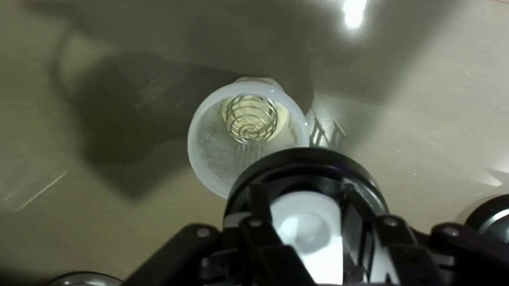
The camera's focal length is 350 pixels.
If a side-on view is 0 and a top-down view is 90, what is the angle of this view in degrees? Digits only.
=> 71
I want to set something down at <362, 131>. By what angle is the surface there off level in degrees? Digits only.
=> 0
